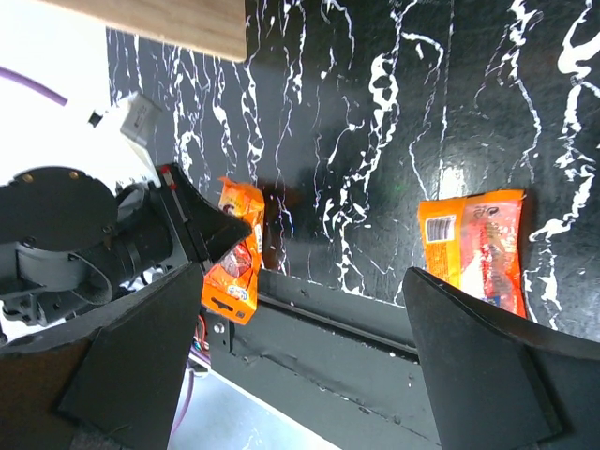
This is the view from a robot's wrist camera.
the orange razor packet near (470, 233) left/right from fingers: right: 11.1 centimeters
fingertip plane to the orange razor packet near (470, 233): 7.1 centimeters
